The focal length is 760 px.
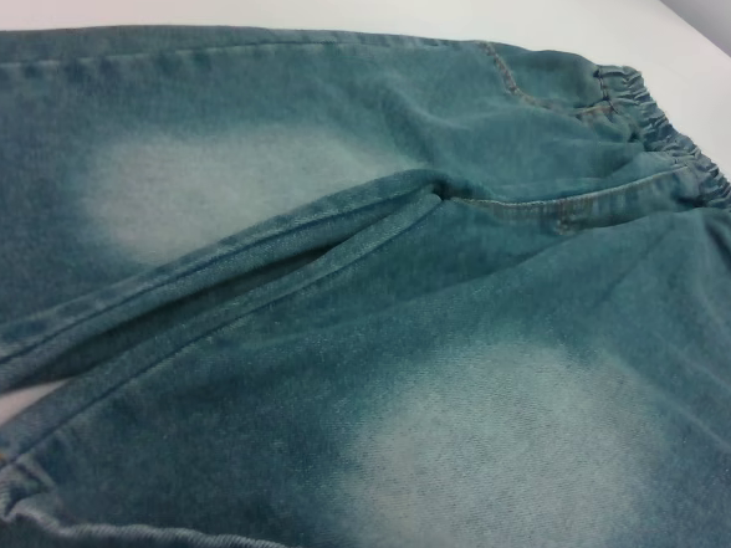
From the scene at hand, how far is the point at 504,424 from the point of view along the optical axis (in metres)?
0.285

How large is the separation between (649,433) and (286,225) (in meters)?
0.173

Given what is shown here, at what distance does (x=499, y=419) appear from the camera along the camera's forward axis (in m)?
0.285

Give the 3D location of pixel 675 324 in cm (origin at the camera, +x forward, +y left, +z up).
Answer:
(38.1, -15.5, -2.6)

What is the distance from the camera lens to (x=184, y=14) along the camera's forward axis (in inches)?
15.98

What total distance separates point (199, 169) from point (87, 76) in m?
0.065

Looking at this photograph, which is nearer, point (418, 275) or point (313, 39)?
point (418, 275)

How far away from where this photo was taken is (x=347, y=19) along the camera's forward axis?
485 mm

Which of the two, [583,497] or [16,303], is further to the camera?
[583,497]

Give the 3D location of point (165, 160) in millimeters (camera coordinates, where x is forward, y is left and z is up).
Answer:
(313, 82, 47)

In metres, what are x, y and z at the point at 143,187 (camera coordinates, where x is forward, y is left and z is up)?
(0.297, 0.086, 0.034)

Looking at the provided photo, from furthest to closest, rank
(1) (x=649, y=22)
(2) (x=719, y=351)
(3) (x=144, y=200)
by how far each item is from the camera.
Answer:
(1) (x=649, y=22) → (2) (x=719, y=351) → (3) (x=144, y=200)

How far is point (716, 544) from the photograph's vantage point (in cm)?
28.8

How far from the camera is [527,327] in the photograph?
1.069 feet

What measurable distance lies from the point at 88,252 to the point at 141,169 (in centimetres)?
5.3

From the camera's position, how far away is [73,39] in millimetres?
335

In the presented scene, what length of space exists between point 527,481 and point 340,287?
0.097 m

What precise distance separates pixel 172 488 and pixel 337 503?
5.0 cm

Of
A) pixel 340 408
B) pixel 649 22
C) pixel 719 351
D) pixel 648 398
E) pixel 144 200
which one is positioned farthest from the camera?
pixel 649 22

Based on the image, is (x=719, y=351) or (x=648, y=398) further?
(x=719, y=351)

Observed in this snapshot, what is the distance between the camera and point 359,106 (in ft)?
1.330

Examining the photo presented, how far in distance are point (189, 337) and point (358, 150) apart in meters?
0.168

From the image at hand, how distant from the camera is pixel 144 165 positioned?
0.306 m
